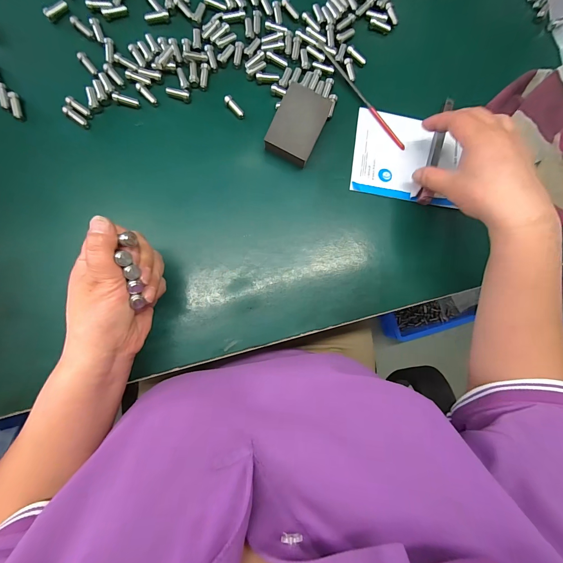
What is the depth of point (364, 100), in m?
0.351
